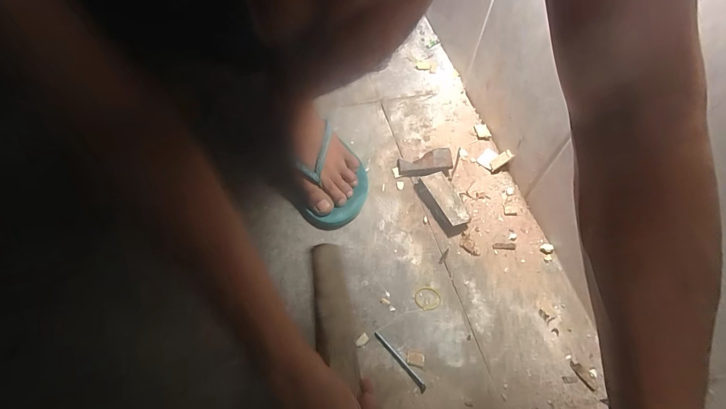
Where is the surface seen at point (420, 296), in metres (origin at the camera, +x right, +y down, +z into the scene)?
(0.070, 0.112, 0.410)

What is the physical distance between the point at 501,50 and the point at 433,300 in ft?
1.242

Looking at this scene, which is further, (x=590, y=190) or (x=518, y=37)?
(x=518, y=37)

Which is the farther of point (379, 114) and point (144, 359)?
point (379, 114)

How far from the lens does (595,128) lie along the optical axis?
0.215 meters

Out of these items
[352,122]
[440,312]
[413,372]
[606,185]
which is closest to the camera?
[606,185]

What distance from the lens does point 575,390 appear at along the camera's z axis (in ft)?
1.182

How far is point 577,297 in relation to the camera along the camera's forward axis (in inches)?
16.38

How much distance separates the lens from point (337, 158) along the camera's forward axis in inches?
19.28

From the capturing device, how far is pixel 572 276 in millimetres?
418

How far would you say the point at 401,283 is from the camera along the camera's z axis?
0.419 m

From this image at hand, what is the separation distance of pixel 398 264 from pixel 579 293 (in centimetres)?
22.3

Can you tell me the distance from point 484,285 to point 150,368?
393 millimetres

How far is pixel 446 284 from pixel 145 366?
0.353 metres

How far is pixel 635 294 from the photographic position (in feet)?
0.675

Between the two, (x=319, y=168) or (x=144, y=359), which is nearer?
(x=144, y=359)

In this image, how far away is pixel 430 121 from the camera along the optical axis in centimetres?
57.8

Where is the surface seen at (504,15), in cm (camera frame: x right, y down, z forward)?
(20.4, -27.1, 48.3)

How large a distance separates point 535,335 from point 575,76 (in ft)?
0.980

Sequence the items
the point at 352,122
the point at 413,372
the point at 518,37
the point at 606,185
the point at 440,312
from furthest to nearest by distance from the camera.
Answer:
1. the point at 352,122
2. the point at 518,37
3. the point at 440,312
4. the point at 413,372
5. the point at 606,185

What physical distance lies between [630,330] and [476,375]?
0.194m

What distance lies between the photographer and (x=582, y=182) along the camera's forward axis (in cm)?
23.3

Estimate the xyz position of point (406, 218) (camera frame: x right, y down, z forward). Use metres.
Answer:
(0.061, 0.019, 0.470)
